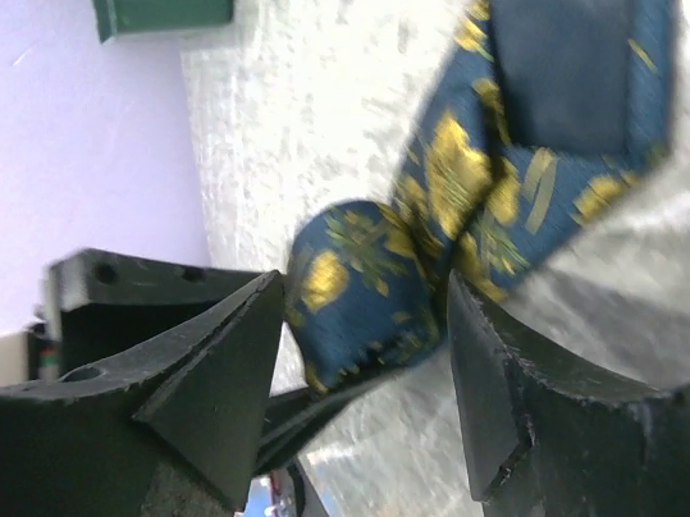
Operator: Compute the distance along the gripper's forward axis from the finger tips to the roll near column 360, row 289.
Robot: Around 0.006 meters
